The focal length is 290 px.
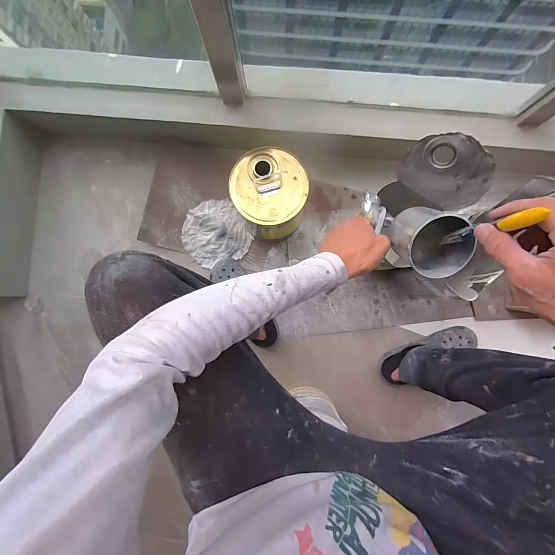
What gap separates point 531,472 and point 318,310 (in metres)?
0.492

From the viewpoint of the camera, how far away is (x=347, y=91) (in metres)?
0.652

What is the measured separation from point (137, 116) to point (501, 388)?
0.944 metres

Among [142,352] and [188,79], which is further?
[188,79]

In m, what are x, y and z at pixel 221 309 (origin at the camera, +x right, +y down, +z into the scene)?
(-0.058, 0.033, 0.296)

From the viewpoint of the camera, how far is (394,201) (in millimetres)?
742

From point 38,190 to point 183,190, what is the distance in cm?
40.6

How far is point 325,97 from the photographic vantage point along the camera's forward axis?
66.3cm

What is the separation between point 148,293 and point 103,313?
5.2 centimetres

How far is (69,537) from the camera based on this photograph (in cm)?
14.3

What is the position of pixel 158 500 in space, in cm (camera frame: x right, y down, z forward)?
(-26.1, 49.1, 63.3)

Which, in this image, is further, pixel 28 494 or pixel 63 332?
pixel 63 332

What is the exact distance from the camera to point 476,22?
282 millimetres

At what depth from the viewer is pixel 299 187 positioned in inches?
23.43

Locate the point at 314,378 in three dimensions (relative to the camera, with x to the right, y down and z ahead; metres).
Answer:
(0.098, 0.271, 0.770)

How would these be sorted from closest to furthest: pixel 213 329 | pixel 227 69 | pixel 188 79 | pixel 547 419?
pixel 213 329 → pixel 547 419 → pixel 227 69 → pixel 188 79

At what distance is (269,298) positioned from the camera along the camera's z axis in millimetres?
320

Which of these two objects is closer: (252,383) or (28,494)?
(28,494)

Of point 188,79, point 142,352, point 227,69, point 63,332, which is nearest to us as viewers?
point 142,352

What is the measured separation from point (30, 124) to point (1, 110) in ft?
0.189

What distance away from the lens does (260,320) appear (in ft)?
1.051

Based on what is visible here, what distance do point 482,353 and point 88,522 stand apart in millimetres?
645

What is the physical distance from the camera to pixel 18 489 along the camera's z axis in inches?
6.23
